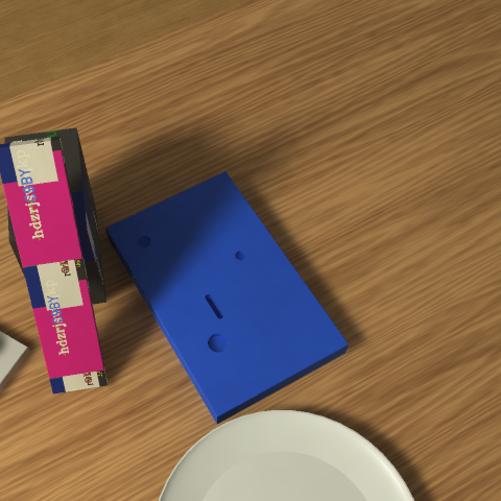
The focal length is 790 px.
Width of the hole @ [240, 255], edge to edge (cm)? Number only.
0.9
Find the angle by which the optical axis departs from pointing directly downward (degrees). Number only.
30
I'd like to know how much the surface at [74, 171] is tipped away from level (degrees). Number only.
1
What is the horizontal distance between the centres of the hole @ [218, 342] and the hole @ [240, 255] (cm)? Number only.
7.9
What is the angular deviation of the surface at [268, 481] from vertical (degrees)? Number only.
90
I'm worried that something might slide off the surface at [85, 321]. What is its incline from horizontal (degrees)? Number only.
59
